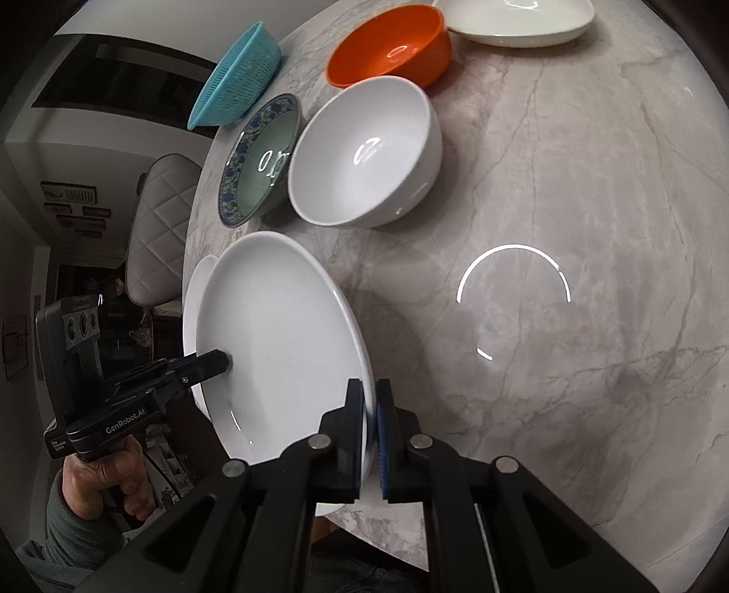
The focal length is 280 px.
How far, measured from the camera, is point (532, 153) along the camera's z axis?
12.2 cm

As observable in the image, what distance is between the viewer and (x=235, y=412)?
0.195 meters

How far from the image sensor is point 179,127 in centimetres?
135.0

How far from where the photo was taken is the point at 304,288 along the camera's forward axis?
142mm

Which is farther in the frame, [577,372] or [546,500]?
[577,372]

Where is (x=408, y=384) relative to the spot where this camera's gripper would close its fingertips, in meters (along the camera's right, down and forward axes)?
(0.026, 0.006, 0.042)

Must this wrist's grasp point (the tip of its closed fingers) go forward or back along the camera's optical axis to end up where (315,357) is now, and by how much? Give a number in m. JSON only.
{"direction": "forward", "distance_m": 0.020}

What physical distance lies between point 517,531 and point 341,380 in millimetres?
110

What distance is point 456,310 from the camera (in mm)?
154

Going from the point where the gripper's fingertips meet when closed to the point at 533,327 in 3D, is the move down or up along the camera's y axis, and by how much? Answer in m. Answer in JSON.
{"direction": "up", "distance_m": 0.031}

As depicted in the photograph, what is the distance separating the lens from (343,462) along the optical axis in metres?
0.072

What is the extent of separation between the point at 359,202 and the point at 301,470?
173mm

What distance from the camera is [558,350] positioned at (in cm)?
11.7

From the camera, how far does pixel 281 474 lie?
0.202 feet

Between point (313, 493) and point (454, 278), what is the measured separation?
0.433ft

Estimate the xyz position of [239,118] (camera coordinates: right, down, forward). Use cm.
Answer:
(-23.4, -36.5, 38.0)

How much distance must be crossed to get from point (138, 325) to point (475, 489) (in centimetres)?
386.4

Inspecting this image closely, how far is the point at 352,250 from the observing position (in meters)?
0.203

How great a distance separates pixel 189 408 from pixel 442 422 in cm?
331.8

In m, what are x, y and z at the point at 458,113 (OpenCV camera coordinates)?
(0.064, -0.141, 0.149)

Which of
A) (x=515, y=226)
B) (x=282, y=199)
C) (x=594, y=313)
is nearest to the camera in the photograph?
(x=594, y=313)

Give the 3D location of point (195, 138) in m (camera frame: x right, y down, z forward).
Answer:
(-1.268, -1.322, 1.475)

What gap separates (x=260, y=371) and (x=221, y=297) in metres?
0.059

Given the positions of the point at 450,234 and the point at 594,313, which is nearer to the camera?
the point at 594,313

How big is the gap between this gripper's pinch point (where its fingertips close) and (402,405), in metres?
0.054

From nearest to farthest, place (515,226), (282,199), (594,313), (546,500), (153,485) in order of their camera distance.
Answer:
(546,500) → (594,313) → (515,226) → (282,199) → (153,485)
